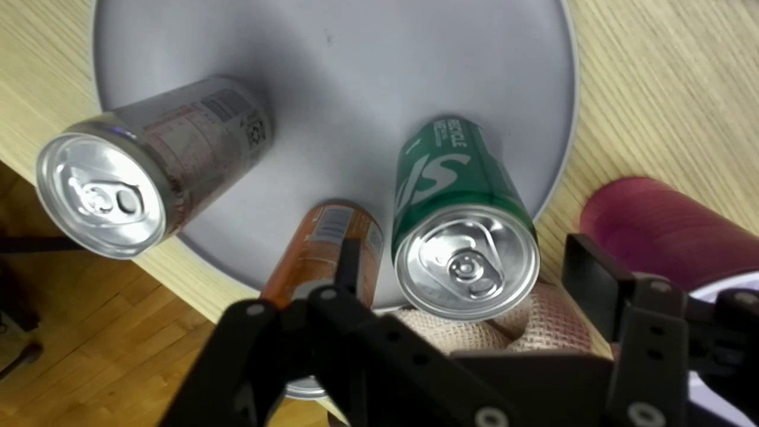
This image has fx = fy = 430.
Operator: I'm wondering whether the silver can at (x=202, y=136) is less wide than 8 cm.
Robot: yes
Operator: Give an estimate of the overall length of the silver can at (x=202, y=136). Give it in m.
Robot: 0.109 m
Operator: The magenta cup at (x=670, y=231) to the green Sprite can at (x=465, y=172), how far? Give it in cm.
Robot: 9.4 cm
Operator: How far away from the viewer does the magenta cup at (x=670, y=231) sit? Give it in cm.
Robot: 18.5 cm
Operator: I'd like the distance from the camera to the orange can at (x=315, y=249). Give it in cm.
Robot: 22.5 cm
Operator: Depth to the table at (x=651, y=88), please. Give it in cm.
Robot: 22.6 cm
